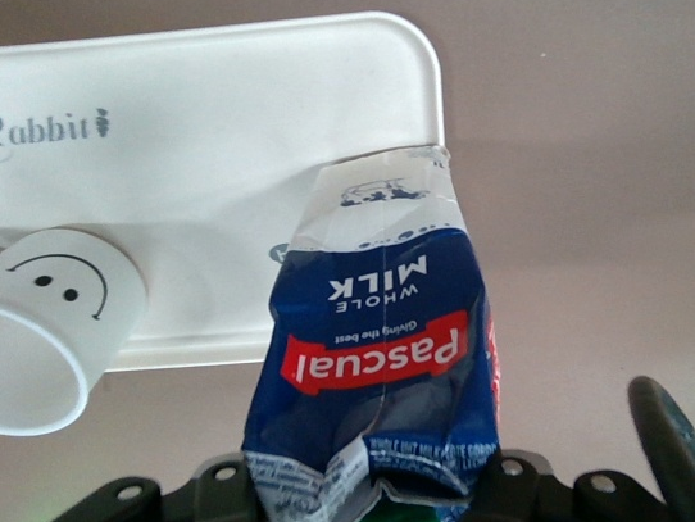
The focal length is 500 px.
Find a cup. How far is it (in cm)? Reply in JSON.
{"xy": [72, 294], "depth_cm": 26.4}
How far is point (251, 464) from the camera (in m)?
0.111
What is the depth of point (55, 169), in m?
0.291
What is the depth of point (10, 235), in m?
0.309
